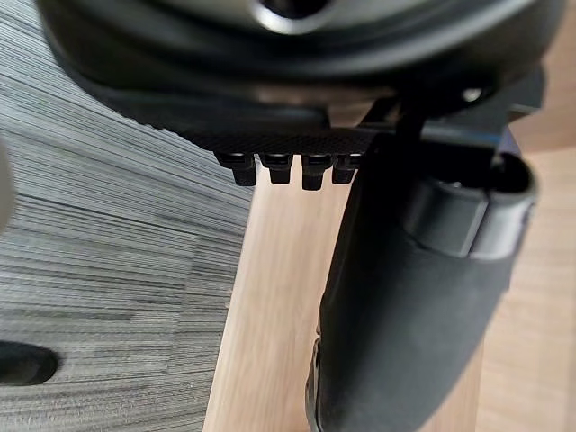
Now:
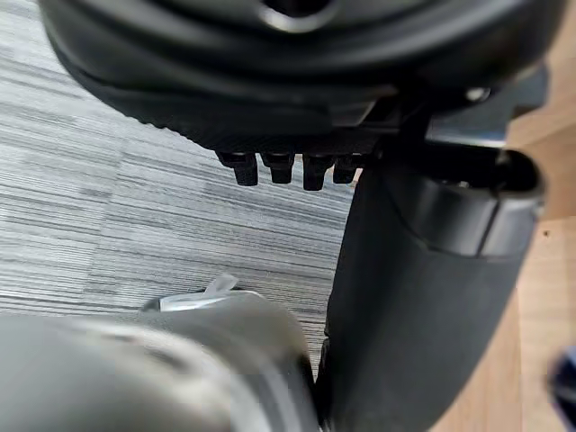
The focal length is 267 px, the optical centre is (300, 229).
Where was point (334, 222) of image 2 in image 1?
hidden
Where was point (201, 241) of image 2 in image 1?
[34, 112]
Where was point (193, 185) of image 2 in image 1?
[31, 44]
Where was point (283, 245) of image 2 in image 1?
[143, 142]
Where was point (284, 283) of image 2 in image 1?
[140, 181]
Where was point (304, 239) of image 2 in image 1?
[170, 143]
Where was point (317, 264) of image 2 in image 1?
[181, 171]
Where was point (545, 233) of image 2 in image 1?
hidden
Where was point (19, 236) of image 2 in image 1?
out of view
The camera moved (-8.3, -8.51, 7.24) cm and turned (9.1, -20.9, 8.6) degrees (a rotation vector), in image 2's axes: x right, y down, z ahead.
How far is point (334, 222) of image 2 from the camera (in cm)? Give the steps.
Match in image 1: hidden, so can't triangulate
Depth ~ 65.6 cm
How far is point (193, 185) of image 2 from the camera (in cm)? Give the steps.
Match in image 1: (31, 44)
Lens distortion: too large to triangulate
Depth ~ 56.6 cm
